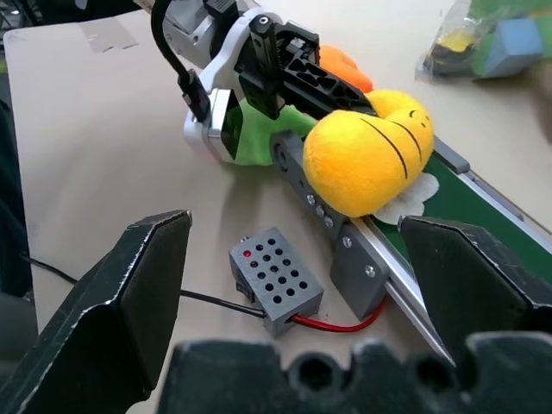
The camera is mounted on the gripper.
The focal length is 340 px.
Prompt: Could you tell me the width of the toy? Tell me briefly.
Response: About 6.0 centimeters.

